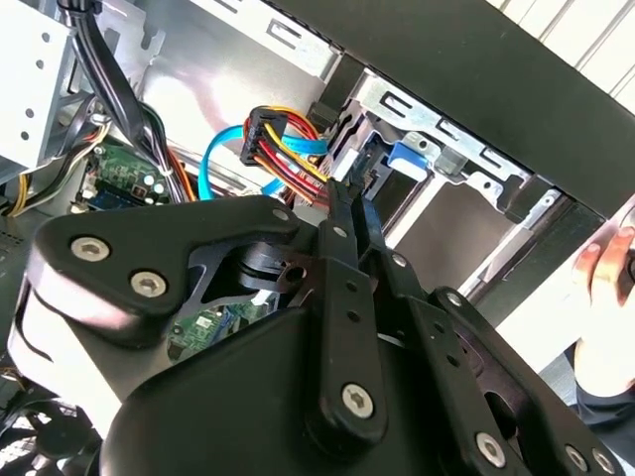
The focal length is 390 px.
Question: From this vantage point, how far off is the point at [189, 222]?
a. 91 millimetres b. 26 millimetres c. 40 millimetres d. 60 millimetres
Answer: a.

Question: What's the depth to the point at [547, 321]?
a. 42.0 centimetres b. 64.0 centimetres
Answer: a.

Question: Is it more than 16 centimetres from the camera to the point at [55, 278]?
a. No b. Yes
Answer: a.

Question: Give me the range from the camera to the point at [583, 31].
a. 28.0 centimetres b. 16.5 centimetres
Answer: a.

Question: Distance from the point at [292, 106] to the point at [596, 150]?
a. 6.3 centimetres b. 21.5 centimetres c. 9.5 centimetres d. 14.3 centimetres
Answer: b.

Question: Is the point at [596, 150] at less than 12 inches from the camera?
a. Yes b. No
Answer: a.

